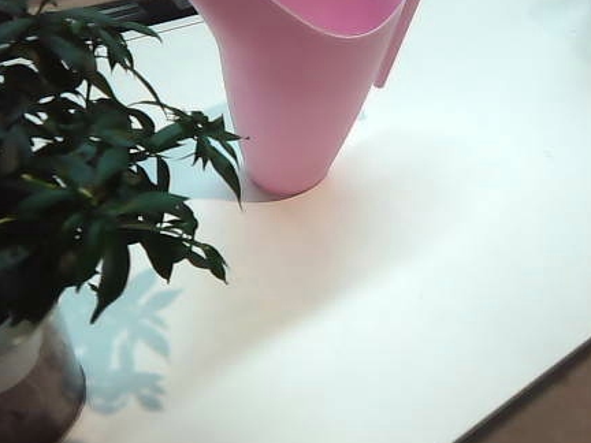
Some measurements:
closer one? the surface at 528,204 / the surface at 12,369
The surface at 12,369.
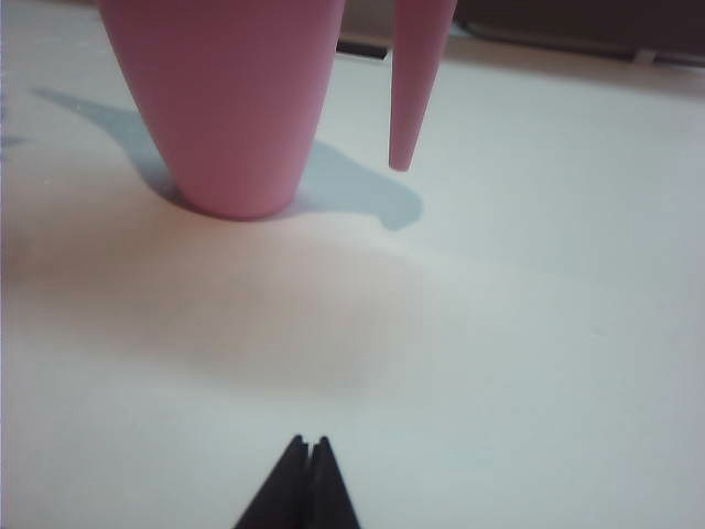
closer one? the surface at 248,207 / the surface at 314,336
The surface at 314,336.
